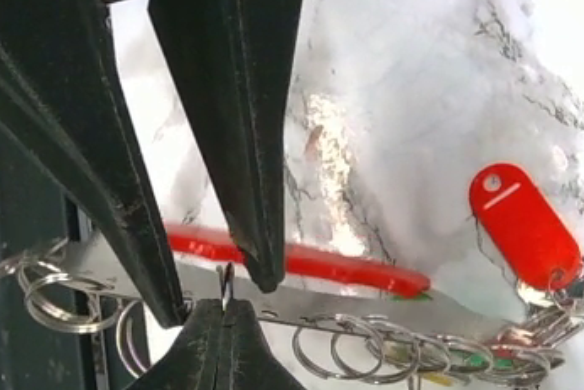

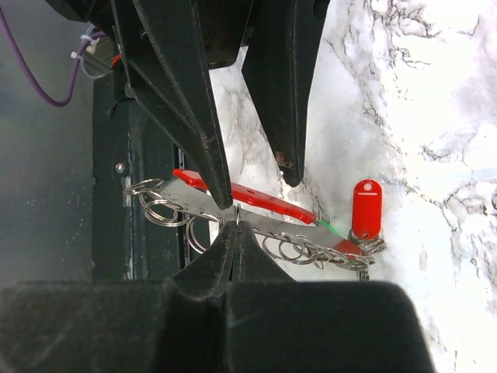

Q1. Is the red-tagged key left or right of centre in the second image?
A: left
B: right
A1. B

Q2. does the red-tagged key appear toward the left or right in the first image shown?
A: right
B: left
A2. A

